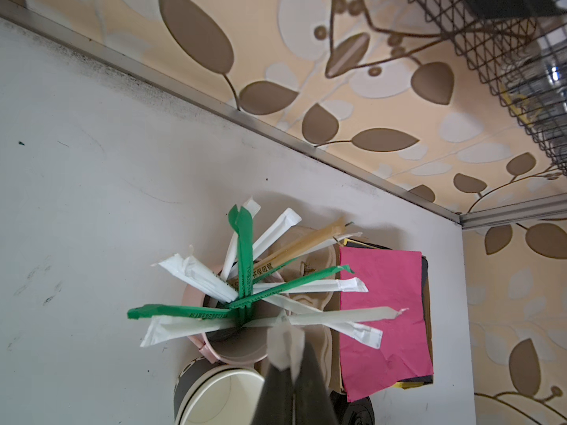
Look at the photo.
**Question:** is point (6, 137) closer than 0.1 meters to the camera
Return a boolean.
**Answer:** False

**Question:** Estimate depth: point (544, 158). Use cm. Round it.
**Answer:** Maybe 45 centimeters.

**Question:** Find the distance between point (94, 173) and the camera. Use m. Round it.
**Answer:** Maybe 0.33 meters.

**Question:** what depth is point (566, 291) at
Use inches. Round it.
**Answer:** I'd say 21 inches.

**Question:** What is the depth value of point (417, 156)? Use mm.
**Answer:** Approximately 499 millimeters.

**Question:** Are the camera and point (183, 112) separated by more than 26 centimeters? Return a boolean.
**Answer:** True

